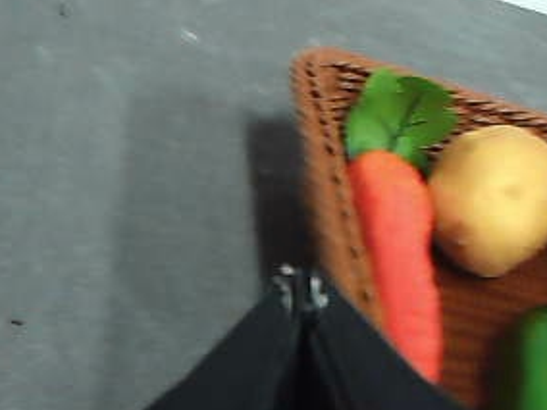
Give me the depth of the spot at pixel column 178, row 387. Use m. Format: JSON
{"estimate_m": 0.097}
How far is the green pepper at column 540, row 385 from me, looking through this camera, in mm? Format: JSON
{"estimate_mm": 313}
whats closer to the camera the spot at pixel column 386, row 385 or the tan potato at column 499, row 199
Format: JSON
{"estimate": "spot at pixel column 386, row 385"}
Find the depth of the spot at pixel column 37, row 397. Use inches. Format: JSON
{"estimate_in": 11.1}
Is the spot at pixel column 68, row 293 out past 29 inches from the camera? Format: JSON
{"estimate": false}
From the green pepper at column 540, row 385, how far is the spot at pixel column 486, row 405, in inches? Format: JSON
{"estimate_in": 1.0}
